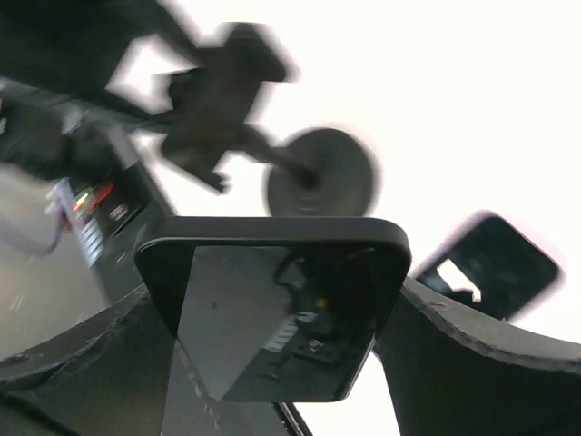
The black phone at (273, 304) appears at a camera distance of 110 millimetres.
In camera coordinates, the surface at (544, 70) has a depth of 318 millimetres.
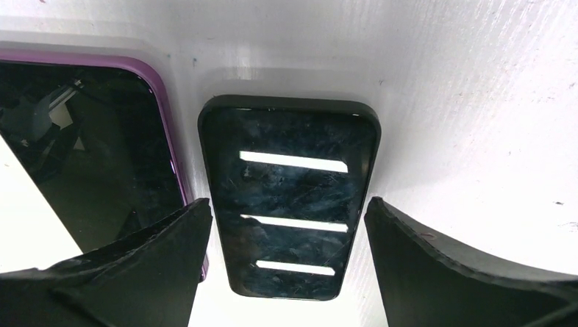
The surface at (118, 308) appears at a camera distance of 51 millimetres.
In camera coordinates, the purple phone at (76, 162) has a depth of 138 millimetres.
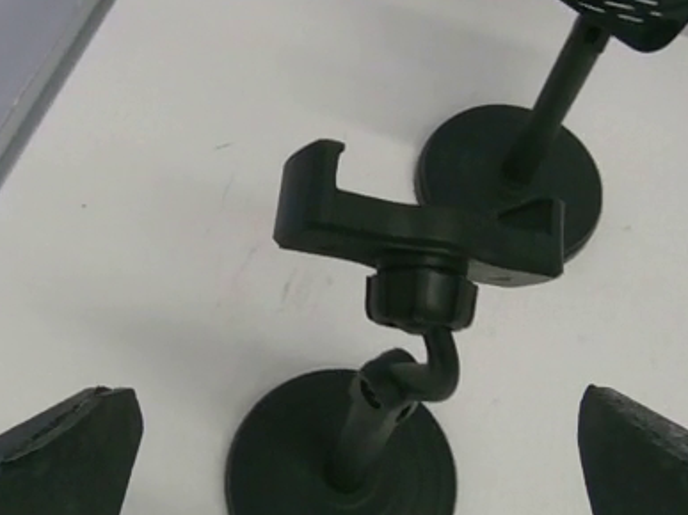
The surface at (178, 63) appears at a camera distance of 500 millimetres.
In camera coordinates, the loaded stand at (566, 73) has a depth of 374 millimetres.
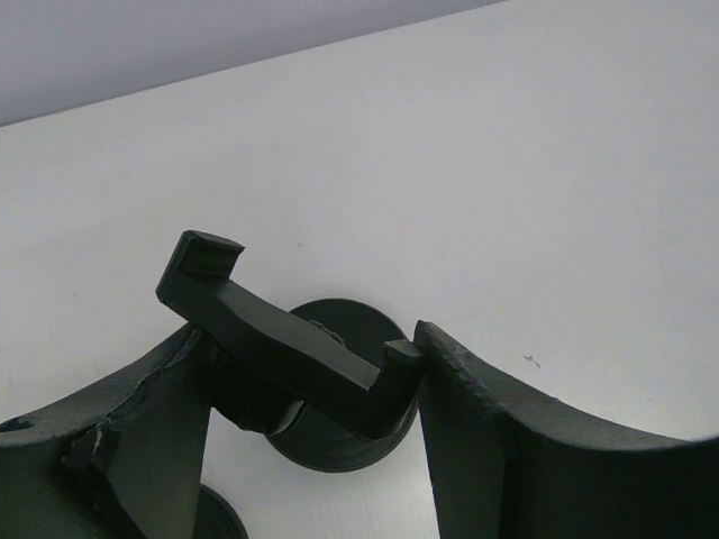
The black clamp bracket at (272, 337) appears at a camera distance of 121 millimetres.
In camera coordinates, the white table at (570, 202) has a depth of 365 millimetres.
